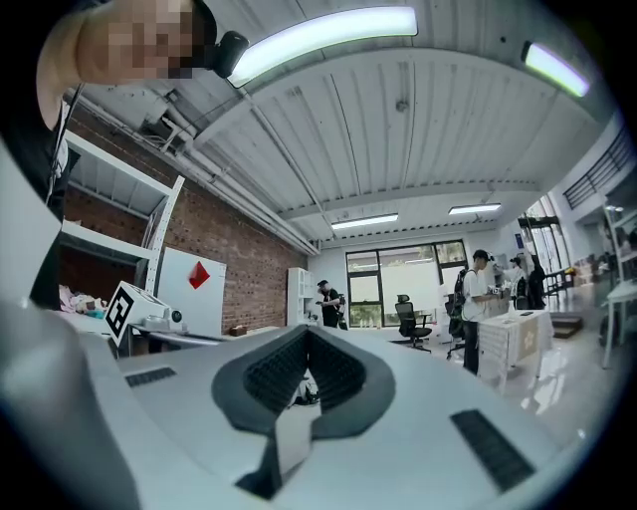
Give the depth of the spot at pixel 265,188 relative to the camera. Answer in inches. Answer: 82 in
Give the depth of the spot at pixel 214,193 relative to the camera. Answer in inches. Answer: 63 in
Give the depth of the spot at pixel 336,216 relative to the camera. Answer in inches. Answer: 113 in
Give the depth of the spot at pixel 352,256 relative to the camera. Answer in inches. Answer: 156 in
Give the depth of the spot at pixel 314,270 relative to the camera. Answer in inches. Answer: 159 in
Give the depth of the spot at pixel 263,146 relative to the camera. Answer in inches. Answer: 55 in
